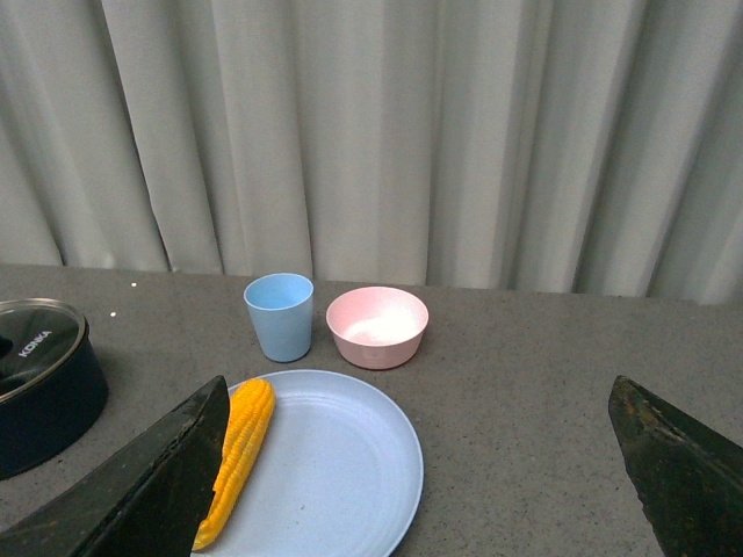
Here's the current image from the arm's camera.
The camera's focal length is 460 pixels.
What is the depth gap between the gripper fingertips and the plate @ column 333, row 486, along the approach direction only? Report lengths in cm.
17.7
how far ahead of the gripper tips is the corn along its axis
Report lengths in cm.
24.0
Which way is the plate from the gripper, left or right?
left
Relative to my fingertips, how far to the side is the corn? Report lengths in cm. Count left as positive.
11.8
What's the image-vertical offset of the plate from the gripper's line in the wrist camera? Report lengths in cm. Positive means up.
-27.7
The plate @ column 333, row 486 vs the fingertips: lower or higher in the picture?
lower
